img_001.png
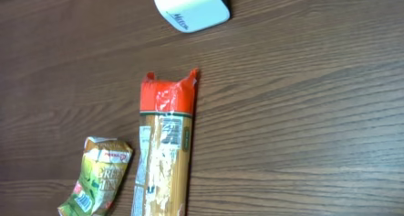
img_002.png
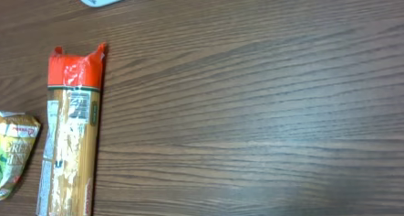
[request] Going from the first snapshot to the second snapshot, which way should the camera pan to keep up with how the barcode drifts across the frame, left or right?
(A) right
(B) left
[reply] B
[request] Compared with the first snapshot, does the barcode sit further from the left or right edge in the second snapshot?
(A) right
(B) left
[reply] A
